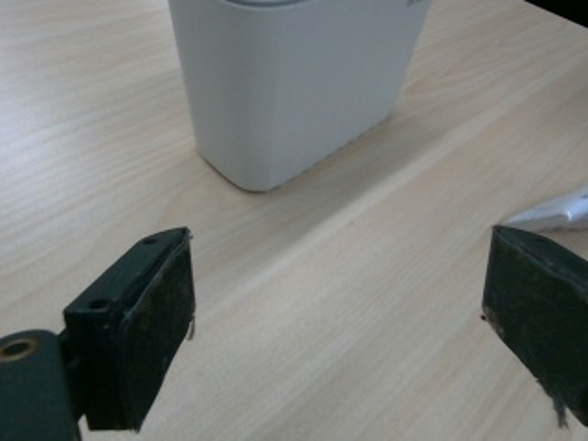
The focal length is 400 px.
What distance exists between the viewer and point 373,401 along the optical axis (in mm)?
171

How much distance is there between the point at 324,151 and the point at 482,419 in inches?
6.54

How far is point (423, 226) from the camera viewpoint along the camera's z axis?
235 millimetres

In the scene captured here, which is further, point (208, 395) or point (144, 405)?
point (208, 395)

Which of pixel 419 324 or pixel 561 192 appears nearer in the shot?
pixel 419 324

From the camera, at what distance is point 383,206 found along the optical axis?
242 millimetres

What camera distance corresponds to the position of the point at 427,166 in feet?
0.88

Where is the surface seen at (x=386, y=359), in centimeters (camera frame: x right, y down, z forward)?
(4.3, 6.4, 18.3)

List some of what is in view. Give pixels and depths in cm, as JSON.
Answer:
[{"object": "holder", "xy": [296, 83], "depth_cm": 18.8}]

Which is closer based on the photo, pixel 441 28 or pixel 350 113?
pixel 350 113

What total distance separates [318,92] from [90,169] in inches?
5.67

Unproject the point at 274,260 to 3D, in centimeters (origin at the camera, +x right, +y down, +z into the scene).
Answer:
(-1.0, 2.1, 21.3)

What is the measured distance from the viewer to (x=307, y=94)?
0.20 m

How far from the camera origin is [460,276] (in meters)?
0.21

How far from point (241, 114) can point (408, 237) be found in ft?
0.38

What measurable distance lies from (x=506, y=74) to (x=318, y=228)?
0.26 meters

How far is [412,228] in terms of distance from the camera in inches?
9.18

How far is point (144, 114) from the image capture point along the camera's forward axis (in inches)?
11.01
